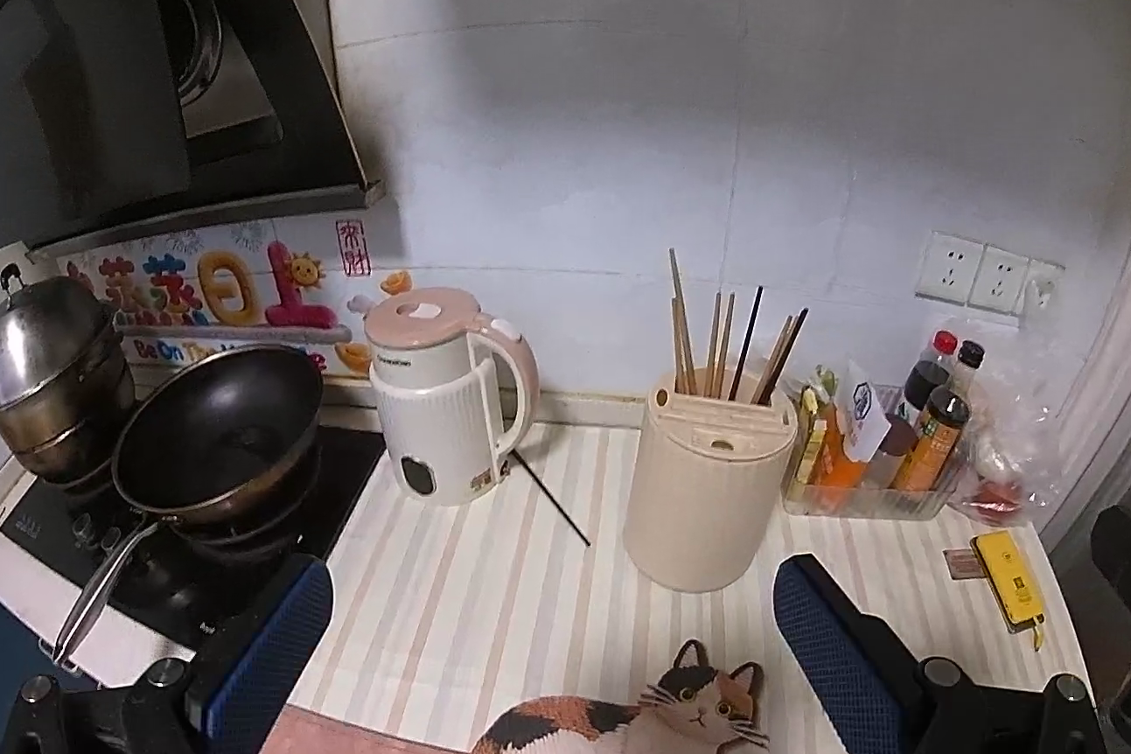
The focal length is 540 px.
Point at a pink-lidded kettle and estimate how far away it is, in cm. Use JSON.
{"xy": [431, 341], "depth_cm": 48.7}
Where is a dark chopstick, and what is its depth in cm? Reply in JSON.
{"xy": [548, 492], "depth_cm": 61.8}
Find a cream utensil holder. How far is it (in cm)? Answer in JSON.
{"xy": [708, 468], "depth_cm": 40.2}
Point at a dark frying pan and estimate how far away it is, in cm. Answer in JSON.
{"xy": [212, 443], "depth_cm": 60.1}
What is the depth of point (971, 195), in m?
0.43
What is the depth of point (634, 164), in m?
0.50
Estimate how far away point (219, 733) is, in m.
0.06
